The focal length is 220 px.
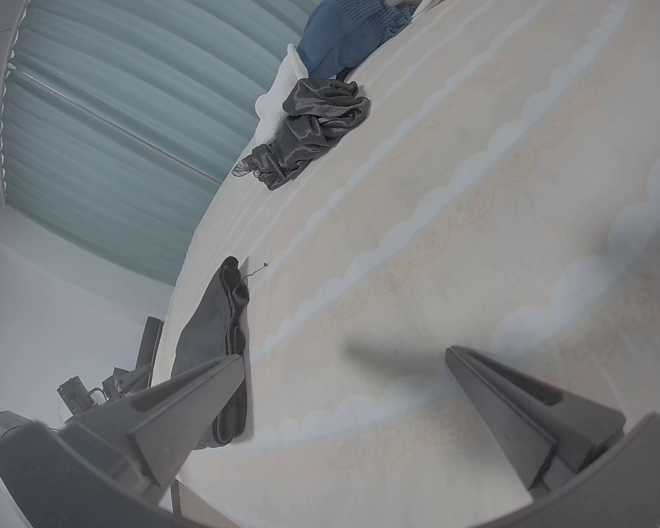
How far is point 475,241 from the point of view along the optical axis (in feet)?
0.29

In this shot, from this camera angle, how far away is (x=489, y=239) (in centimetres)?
8.3

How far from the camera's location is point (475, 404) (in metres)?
0.06

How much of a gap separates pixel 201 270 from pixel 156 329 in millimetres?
2252

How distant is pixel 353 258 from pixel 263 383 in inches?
5.04

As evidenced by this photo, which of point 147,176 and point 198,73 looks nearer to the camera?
point 198,73

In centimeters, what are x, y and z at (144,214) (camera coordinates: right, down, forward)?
(-168.9, -41.4, 164.8)

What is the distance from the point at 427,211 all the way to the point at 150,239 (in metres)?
2.53

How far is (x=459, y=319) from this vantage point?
8.2 cm

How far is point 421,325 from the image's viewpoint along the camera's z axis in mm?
95

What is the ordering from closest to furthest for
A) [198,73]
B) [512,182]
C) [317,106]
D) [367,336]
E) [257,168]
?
[512,182] → [367,336] → [317,106] → [257,168] → [198,73]

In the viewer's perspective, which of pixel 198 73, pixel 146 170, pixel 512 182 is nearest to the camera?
pixel 512 182

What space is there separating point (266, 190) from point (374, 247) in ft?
0.98

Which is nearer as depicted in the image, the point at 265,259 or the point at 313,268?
the point at 313,268

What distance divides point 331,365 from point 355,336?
0.02 m

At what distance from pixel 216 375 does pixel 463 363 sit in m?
0.09

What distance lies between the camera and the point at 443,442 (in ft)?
0.22

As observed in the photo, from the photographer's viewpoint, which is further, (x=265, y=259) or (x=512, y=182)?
(x=265, y=259)

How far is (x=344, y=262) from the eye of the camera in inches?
5.94

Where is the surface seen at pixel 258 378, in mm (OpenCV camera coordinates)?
(-63, 101, 182)

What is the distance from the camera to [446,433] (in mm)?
68

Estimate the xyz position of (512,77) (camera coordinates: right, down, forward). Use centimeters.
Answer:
(11.6, -11.7, 8.5)

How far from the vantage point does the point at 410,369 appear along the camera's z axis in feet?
0.30
